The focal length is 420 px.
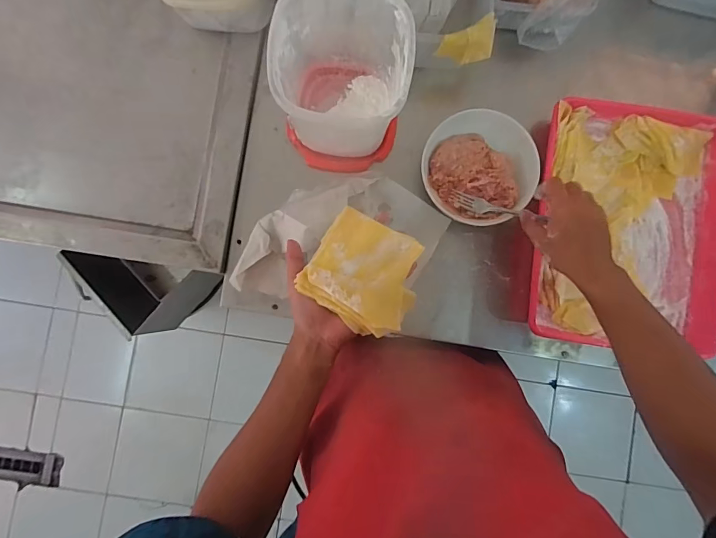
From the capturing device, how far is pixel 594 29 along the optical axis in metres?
0.670

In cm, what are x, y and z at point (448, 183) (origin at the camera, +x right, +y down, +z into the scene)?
(13.6, -12.8, 62.8)

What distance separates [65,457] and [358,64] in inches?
63.75

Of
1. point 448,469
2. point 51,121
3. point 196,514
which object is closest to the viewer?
point 448,469

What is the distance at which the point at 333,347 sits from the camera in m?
0.486

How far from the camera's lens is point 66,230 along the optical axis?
2.129ft

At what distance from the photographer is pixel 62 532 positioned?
4.890ft

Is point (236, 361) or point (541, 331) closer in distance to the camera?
point (541, 331)

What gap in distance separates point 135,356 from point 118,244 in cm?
94.8

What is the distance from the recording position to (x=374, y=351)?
24.15 inches

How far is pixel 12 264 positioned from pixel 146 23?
1.231 meters

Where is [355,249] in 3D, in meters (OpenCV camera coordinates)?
(-0.003, -0.025, 0.521)

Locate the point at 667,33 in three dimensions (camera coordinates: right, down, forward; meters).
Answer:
(0.511, -0.388, 0.686)

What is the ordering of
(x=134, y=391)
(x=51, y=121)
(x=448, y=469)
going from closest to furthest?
(x=448, y=469), (x=51, y=121), (x=134, y=391)

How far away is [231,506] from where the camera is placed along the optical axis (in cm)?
41.1

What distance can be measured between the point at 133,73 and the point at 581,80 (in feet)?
2.430

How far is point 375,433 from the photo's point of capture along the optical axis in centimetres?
37.7

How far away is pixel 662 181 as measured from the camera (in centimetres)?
66.1

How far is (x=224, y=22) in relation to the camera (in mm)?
634

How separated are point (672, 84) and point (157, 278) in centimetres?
128.1

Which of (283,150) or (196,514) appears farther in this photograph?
(283,150)

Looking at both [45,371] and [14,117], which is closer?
[14,117]

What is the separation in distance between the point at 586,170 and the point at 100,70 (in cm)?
77.7
